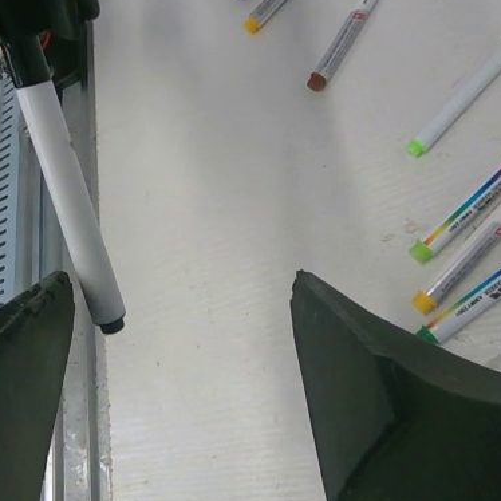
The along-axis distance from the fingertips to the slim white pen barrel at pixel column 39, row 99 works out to 0.017m.
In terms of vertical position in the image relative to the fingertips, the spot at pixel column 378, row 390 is further down.
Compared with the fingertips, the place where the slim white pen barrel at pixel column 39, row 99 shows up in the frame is higher.
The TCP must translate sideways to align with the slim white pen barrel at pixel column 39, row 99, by 0.033m to the left.
